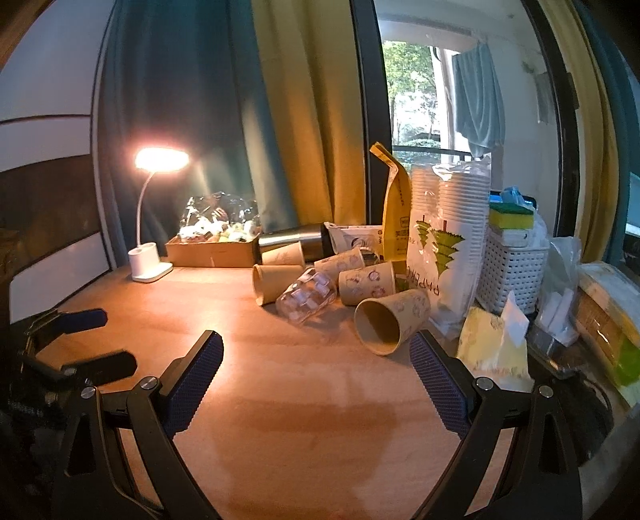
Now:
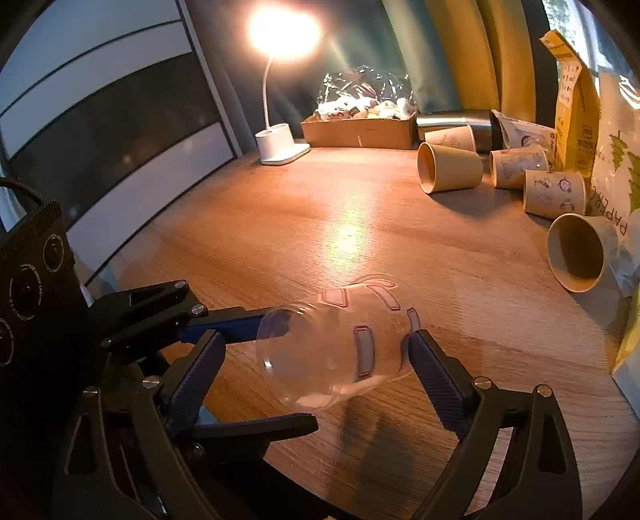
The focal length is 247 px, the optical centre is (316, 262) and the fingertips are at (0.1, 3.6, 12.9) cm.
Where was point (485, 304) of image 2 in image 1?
[303, 382]
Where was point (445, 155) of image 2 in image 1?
[273, 274]
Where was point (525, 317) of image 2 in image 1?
[339, 383]
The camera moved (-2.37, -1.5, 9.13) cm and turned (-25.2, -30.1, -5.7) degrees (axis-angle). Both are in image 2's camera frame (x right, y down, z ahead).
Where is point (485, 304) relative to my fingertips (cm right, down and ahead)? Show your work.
Same point in image 1: (303, 382)
Lens distortion: too large to triangulate
Depth ≈ 17.1 cm
Right of the camera ≈ 14.3 cm
Down from the camera ≈ 3.5 cm
Offset = (right, down, depth) - fingertips = (14.3, 3.5, 17.1) - (0.1, 3.6, 12.9) = (14.2, -0.1, 4.2) cm
Between the fingers? no
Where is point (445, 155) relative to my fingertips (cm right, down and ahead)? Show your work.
Same point in image 1: (273, 274)
Lens distortion: too large to triangulate
Depth ≈ 25.7 cm
Right of the camera ≈ 16.1 cm
Down from the camera ≈ -13.4 cm
Offset = (right, down, depth) - fingertips = (16.1, -13.4, 25.7) - (0.1, 3.6, 12.9) = (16.0, -17.0, 12.8) cm
Between the fingers? no
